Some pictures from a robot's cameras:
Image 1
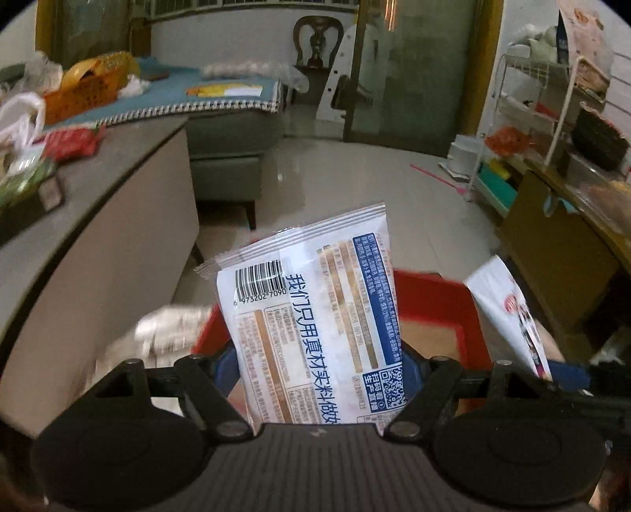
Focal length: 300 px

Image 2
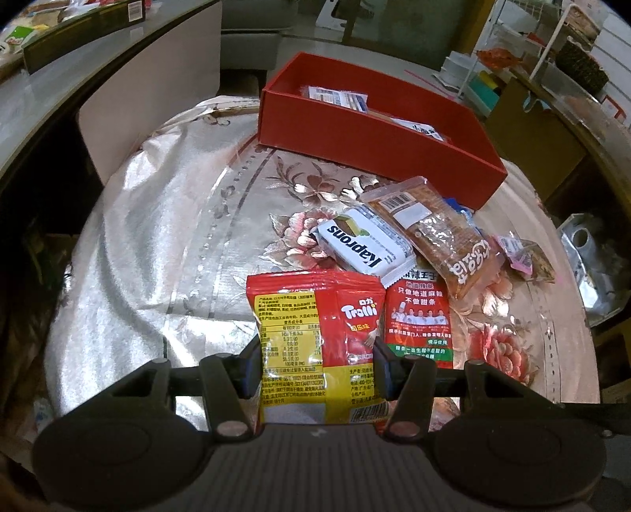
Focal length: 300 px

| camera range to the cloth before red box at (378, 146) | 28.6 cm |
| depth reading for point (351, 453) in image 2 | 5.2 cm |
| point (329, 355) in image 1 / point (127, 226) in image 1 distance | 34.4 cm |
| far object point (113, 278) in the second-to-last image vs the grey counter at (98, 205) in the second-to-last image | point (113, 278) in the second-to-last image |
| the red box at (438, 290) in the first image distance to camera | 31.4 cm |
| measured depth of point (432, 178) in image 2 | 30.4 cm |
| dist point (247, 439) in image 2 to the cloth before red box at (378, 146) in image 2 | 29.8 cm |
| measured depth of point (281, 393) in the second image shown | 12.6 cm |
